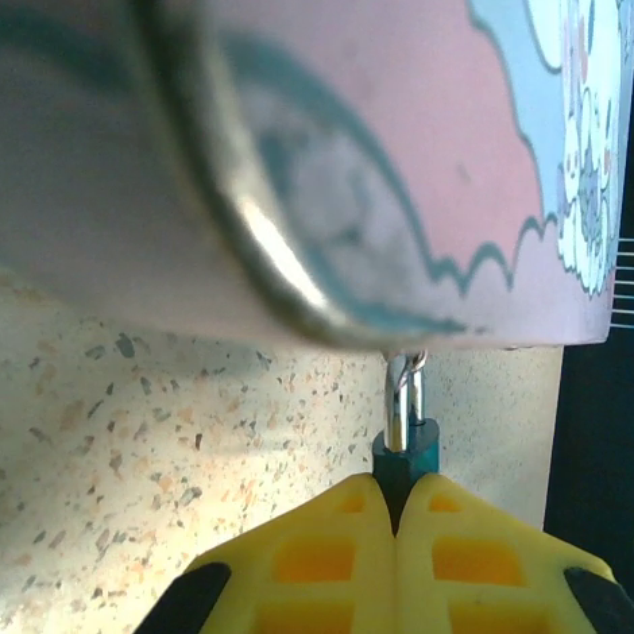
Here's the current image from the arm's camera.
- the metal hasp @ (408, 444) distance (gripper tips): 1.2 cm.
